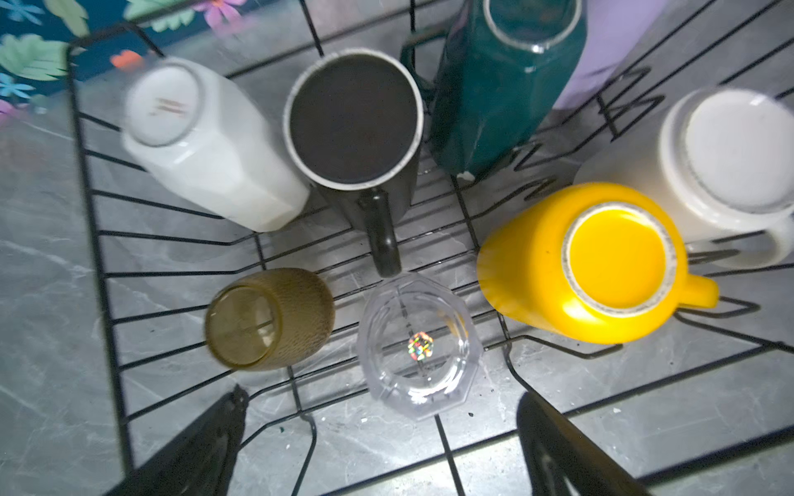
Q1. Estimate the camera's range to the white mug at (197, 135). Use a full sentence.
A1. The camera sees the white mug at (197, 135) at a depth of 144 millimetres.

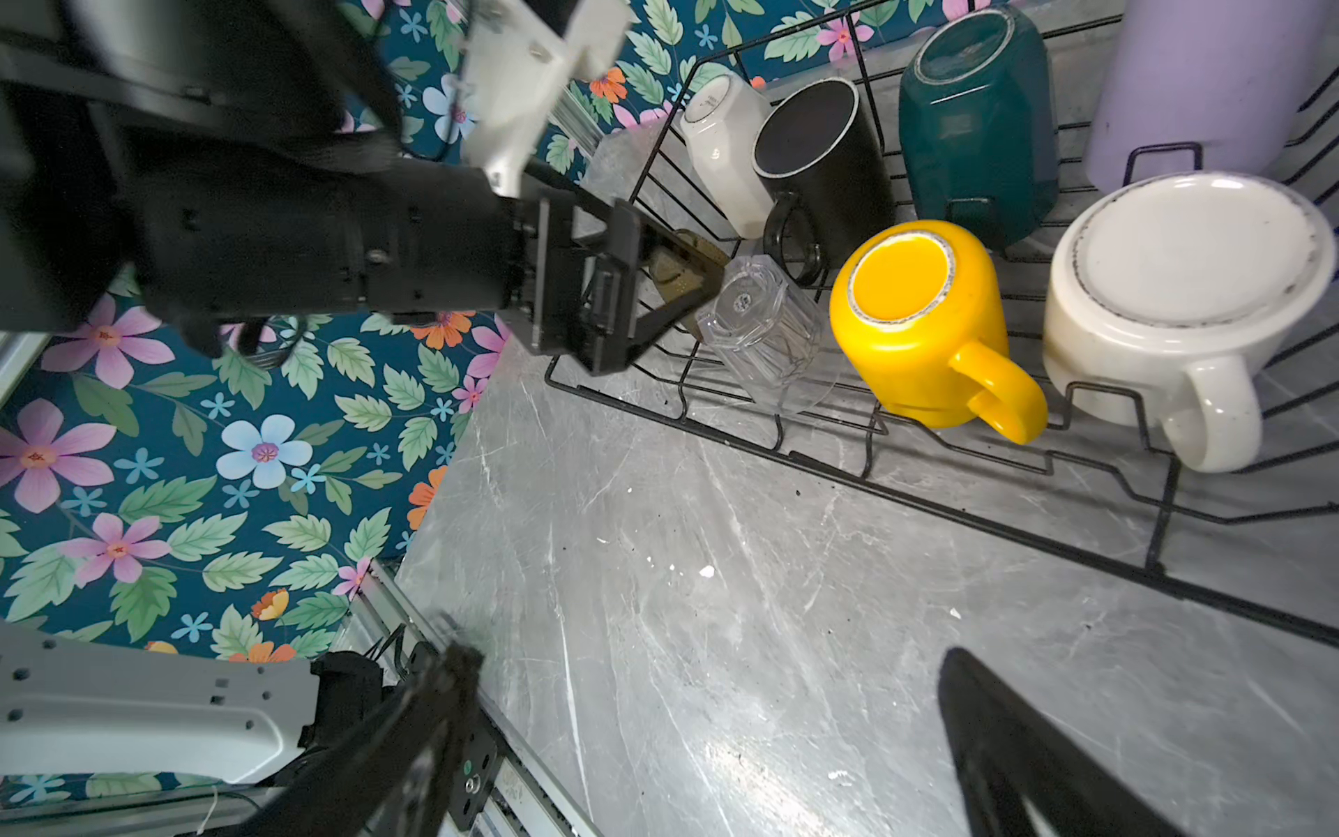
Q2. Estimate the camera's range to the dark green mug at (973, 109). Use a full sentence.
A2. The camera sees the dark green mug at (973, 109) at a depth of 241 millimetres.

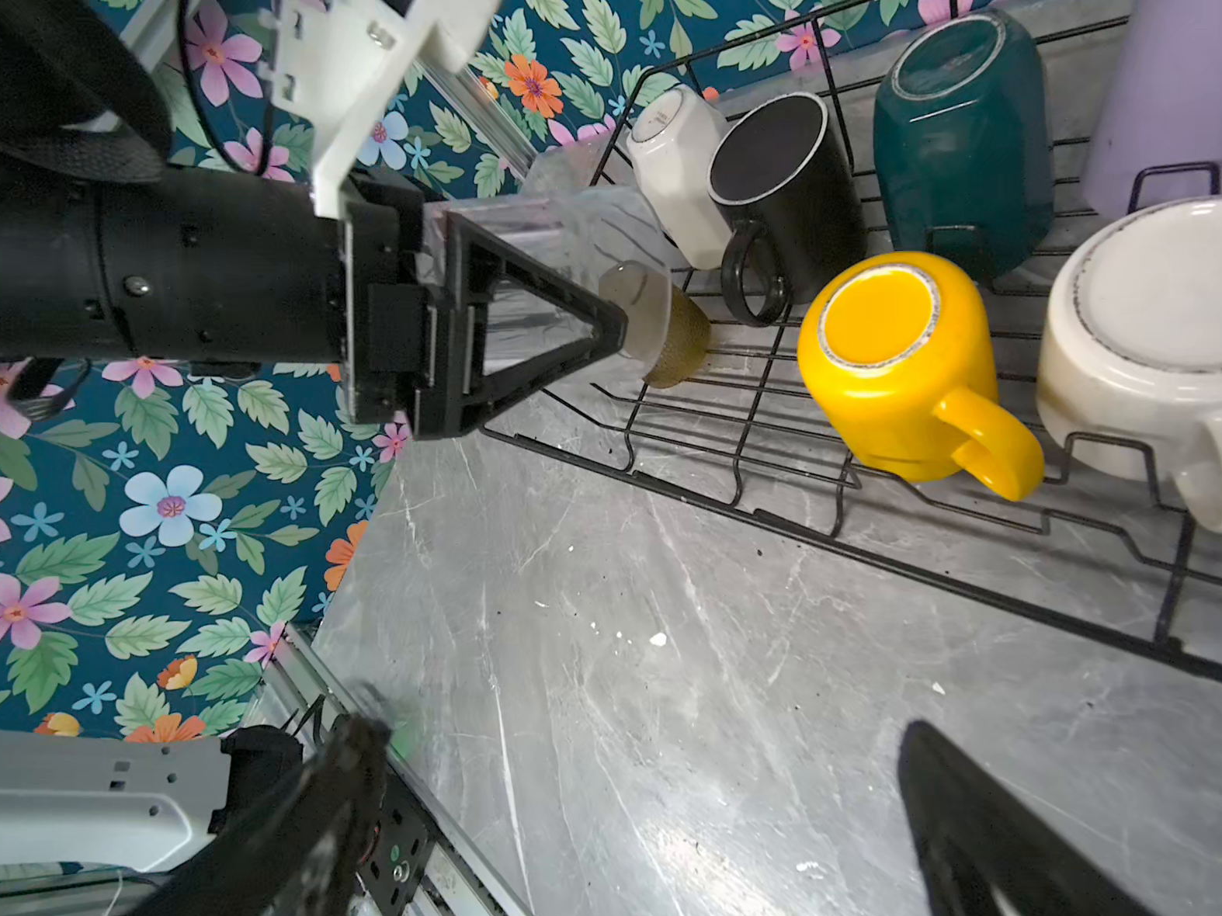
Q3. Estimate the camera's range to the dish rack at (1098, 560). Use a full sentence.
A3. The camera sees the dish rack at (1098, 560) at a depth of 257 millimetres.

